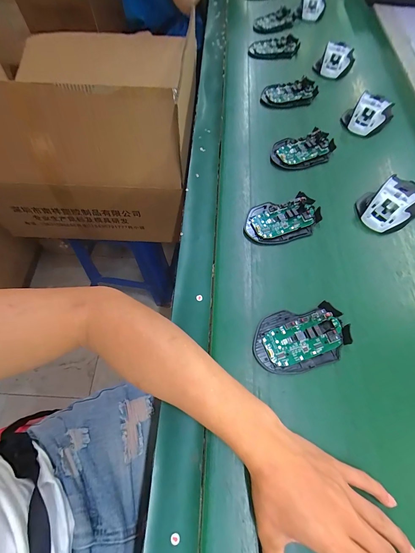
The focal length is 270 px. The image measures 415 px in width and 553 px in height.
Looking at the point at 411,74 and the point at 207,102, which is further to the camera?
the point at 411,74

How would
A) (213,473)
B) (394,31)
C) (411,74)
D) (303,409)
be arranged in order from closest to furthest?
(213,473) → (303,409) → (411,74) → (394,31)

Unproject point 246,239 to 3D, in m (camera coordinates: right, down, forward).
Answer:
(0.057, -0.055, 0.397)

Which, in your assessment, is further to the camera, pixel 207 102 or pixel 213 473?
pixel 207 102

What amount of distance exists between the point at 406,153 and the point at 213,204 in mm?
362

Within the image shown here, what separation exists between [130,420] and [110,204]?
0.449 m

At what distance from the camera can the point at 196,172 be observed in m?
0.454

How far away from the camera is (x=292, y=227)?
398 mm

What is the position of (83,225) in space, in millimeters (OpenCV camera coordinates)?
(-320, -132, 692)

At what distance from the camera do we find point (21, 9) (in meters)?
1.239

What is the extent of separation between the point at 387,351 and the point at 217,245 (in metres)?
0.257

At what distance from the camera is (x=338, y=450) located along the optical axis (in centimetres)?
27.9

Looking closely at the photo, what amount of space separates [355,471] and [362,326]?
158mm

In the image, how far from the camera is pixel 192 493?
0.264 m

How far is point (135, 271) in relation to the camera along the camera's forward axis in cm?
125.4

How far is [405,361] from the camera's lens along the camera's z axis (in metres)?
0.326

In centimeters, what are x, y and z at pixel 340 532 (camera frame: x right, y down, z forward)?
(10.6, 20.5, 21.4)

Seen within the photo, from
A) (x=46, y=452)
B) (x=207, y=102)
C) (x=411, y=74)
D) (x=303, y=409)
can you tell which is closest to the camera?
(x=303, y=409)

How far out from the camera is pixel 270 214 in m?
0.406

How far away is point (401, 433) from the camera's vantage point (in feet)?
0.961

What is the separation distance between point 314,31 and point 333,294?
2.445 feet

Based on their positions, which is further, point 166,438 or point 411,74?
point 411,74

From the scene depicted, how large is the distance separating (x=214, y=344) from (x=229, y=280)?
0.289ft
